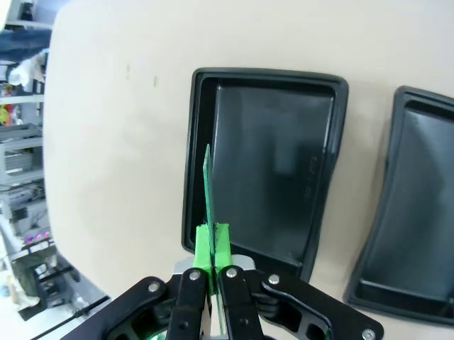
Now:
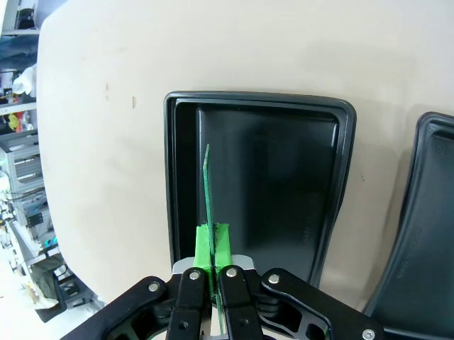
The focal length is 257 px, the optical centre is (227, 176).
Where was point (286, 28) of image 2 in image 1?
[295, 26]
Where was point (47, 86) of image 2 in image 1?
[60, 68]
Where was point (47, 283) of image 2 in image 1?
[28, 280]
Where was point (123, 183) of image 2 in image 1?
[135, 156]
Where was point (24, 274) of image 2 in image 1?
[6, 269]
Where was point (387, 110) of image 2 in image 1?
[371, 90]
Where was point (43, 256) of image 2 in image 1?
[26, 252]
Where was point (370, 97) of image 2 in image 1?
[358, 79]
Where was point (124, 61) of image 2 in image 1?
[149, 46]
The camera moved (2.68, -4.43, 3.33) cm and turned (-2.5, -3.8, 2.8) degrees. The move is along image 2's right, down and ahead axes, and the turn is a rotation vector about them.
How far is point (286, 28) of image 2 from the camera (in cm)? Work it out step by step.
Same point in image 1: (295, 26)
Lens distortion: too large to triangulate
Estimated depth ≈ 15.8 cm
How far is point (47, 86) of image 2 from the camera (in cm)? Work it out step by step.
Same point in image 1: (60, 68)
Lens distortion: too large to triangulate
Estimated depth ≈ 38.2 cm
